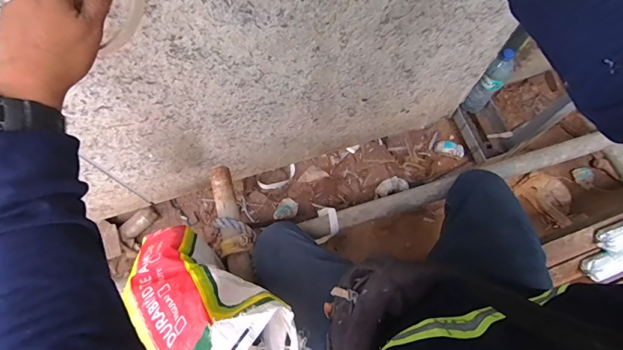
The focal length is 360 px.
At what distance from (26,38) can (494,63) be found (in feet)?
3.706

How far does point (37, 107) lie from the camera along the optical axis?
28.5 cm

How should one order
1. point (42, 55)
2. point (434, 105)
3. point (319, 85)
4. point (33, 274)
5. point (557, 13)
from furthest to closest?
1. point (434, 105)
2. point (319, 85)
3. point (557, 13)
4. point (42, 55)
5. point (33, 274)

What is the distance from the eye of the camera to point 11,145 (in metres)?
0.264

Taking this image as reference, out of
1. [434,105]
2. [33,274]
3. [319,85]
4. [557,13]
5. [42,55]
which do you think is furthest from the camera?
[434,105]

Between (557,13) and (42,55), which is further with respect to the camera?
(557,13)

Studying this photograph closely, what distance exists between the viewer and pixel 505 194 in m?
0.757

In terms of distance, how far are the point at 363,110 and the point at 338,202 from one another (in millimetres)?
353

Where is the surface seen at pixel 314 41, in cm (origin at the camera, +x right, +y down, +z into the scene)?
(0.6, -24.8, 66.1)

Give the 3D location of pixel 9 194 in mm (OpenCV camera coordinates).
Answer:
(-215, 14, 255)

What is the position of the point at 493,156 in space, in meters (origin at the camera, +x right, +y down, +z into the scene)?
(0.611, -0.062, 1.202)

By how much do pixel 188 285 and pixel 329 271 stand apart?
239 mm

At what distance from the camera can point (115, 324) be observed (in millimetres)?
284

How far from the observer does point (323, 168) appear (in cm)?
126.2

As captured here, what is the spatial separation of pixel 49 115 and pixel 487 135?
1.287 meters

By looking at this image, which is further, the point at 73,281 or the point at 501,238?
the point at 501,238

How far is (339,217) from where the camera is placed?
0.870 metres

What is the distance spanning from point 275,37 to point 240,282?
42.7cm

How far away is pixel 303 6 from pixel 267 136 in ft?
1.384

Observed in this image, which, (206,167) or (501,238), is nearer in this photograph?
(501,238)

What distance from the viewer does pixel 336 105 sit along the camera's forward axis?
2.986 ft

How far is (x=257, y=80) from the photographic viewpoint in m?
0.714

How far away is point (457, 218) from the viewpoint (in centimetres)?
70.3
